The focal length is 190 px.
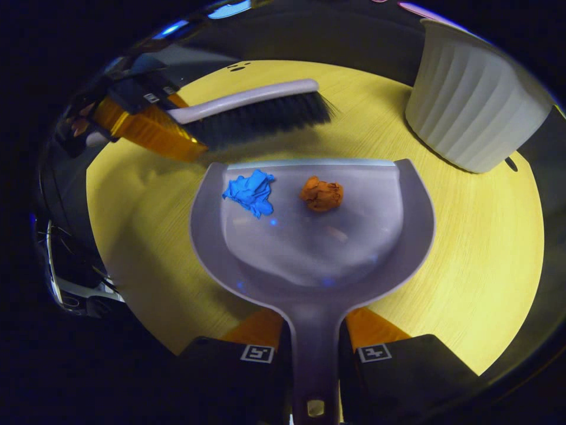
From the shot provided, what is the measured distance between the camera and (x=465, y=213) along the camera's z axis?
0.14 meters

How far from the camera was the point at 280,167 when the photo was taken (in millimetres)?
176

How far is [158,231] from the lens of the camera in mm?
188

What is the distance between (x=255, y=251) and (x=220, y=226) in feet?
0.14

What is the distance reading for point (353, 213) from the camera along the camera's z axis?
15.4 cm

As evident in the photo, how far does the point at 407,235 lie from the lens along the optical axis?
0.420 ft

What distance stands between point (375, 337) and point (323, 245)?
0.09 metres

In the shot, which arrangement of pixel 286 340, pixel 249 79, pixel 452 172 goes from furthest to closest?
1. pixel 249 79
2. pixel 452 172
3. pixel 286 340

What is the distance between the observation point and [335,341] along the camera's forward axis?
7.4cm

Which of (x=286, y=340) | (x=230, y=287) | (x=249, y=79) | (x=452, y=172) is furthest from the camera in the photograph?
(x=249, y=79)

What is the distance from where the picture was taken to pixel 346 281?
13.3cm

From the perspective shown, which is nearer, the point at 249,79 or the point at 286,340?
the point at 286,340

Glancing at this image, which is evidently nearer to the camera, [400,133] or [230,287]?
[230,287]

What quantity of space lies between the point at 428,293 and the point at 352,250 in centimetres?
9.3

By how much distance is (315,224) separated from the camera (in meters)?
0.16

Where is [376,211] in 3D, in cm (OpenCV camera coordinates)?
(8.1, -0.1, 15.0)

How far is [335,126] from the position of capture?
206 mm

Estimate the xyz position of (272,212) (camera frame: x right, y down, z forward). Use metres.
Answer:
(-0.009, 0.000, 0.169)

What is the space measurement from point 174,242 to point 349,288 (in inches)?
7.04

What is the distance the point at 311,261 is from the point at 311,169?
0.310 feet

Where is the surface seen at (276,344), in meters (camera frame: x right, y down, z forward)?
(-0.007, 0.072, 0.071)

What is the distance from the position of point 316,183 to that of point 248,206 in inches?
2.60

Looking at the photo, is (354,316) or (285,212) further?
(285,212)
